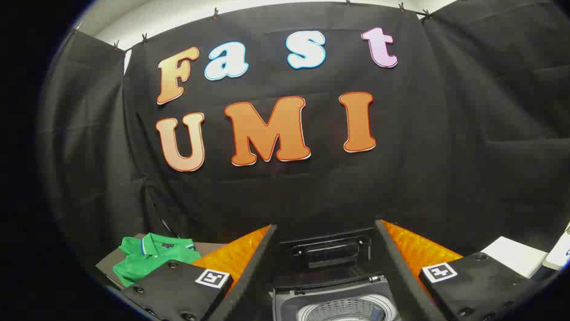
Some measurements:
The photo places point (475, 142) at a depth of 0.65m.
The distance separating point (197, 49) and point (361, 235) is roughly 1.26m.
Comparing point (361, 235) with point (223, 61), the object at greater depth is point (223, 61).
